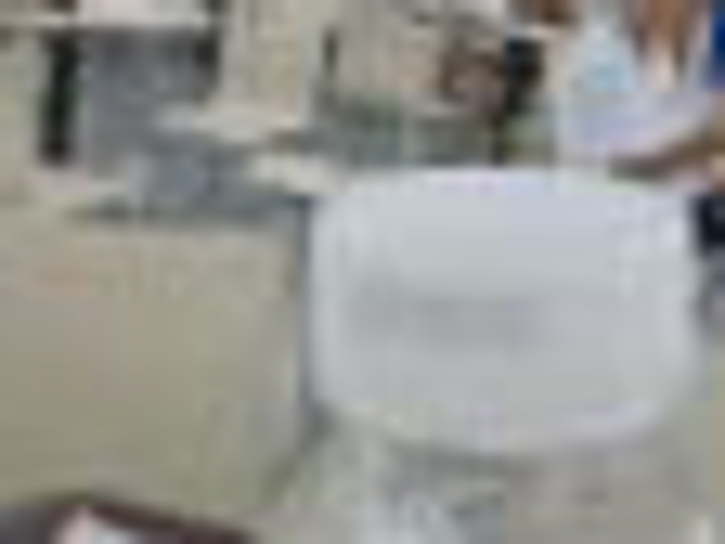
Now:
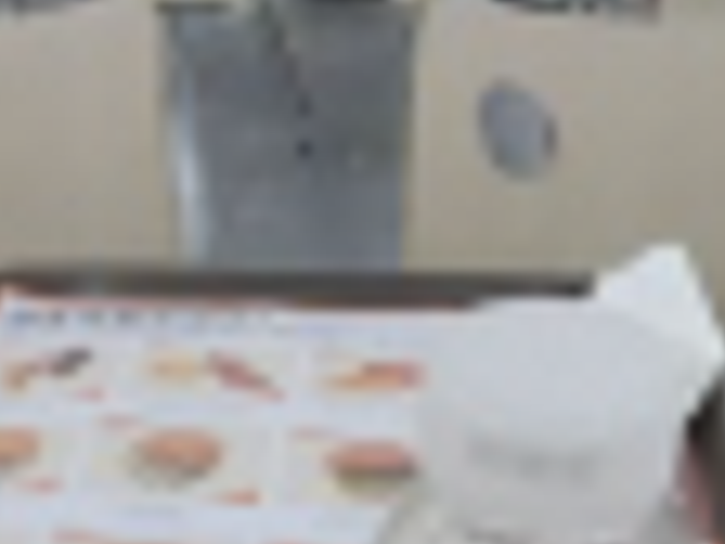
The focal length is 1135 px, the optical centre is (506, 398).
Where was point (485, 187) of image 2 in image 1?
hidden
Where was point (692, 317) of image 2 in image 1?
out of view
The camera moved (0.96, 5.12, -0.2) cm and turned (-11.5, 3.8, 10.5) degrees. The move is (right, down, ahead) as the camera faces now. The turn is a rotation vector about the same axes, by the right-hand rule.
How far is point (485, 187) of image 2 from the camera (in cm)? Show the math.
In image 1: hidden, so can't triangulate
Estimated depth ~ 73.2 cm
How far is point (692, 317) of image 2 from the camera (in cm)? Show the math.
In image 1: out of view, so can't triangulate
Estimated depth ~ 53.4 cm
